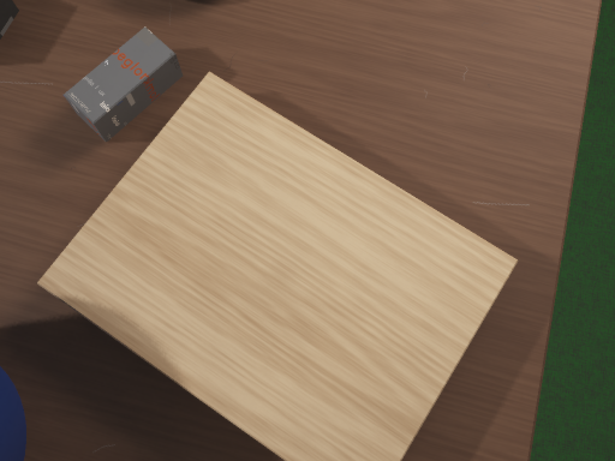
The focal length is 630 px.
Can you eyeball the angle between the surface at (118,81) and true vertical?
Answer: 90 deg
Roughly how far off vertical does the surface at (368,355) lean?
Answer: 90 deg
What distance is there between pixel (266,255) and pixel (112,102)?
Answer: 0.14m
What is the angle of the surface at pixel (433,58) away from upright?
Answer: 90 deg
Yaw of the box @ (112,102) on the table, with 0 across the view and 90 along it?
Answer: 46 deg
